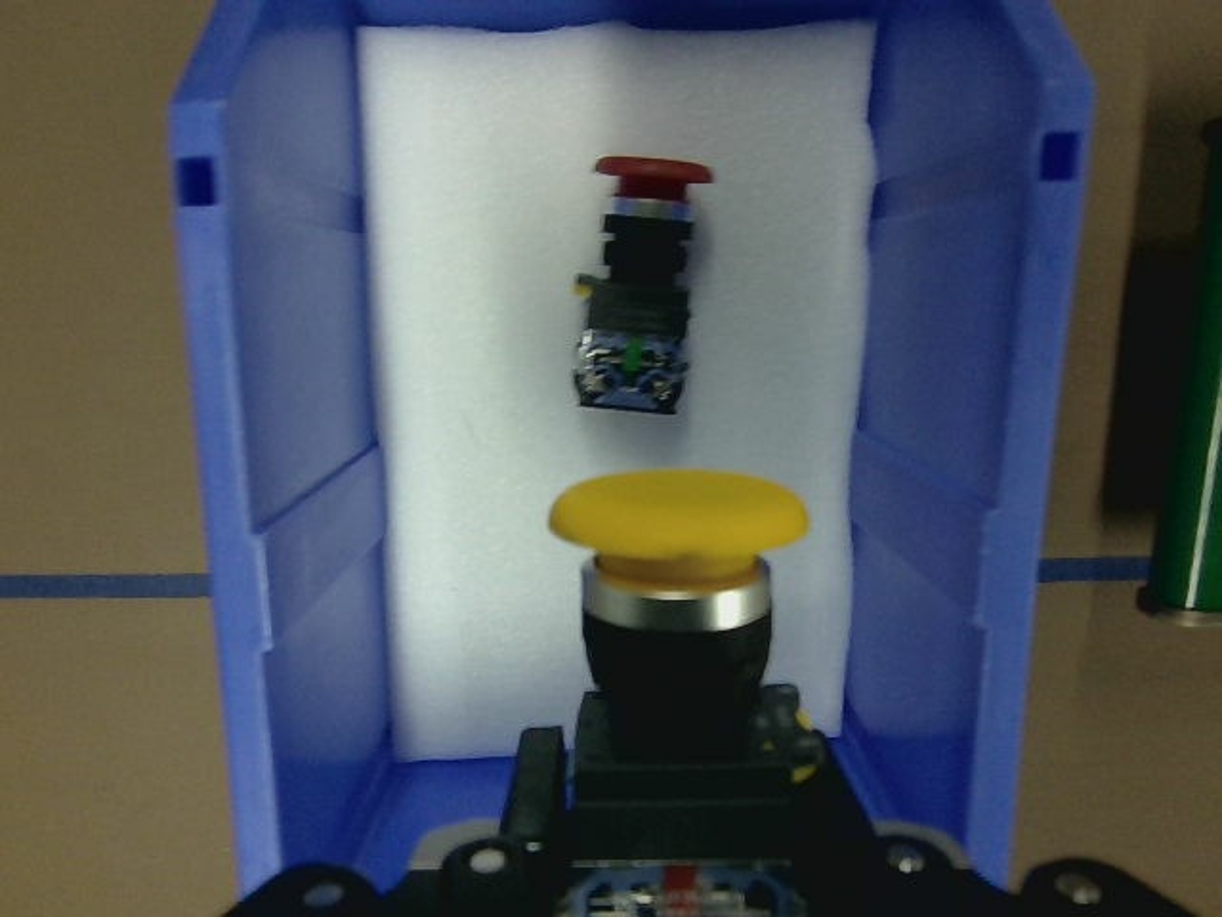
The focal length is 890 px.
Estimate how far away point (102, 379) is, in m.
0.34
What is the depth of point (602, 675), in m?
0.14
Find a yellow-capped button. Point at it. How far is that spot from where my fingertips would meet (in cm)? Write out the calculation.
Where the fingertips would meet: pixel (684, 779), depth ≈ 16.0 cm
Yellow-capped button: pixel (669, 526), depth ≈ 14.3 cm
Ahead = object depth - fingertip depth = 14.3 - 16.0 = -1.7 cm
Right of the fingertips ≈ -0.4 cm
Down from the fingertips ≈ -4.7 cm
Total distance = √(ahead² + right² + down²) = √((-1.7)² + (-0.4)² + (-4.7)²) = 5.0 cm
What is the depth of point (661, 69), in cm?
29.3
